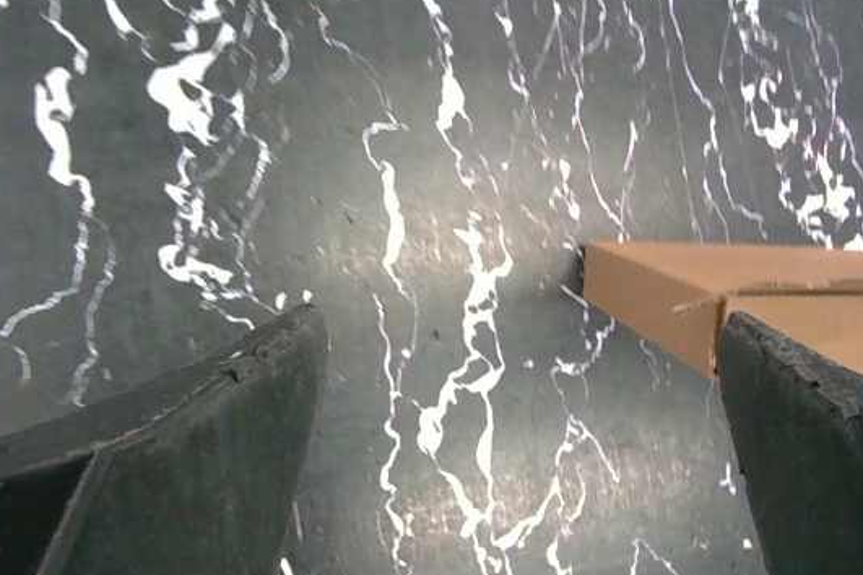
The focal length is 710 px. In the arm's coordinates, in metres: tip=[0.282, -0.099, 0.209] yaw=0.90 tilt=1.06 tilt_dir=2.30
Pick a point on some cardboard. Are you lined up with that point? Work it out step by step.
Cardboard: pixel (847, 299)
Going straight down, the gripper lands at: (408, 327)
Offset right in the picture ~ 0.135 m
Offset up in the picture ~ 0.008 m
Picture right, in the arm's axes = (cos(yaw), sin(yaw)) = (cos(0.90), sin(0.90)) = (0.622, 0.783)
Picture up, in the arm's axes = (-sin(yaw), cos(yaw)) = (-0.783, 0.622)
Move = offset right * picture right + offset up * picture up = 0.135 * (0.622, 0.783) + 0.008 * (-0.783, 0.622) = (0.078, 0.111) m
Target = tip + move = (0.282, -0.099) + (0.078, 0.111) = (0.360, 0.012) m
Length of the move = sqrt(0.078**2 + 0.111**2) = 0.136 m
Lined up (within 0.02 m)? 0.136 >= 0.02, so no
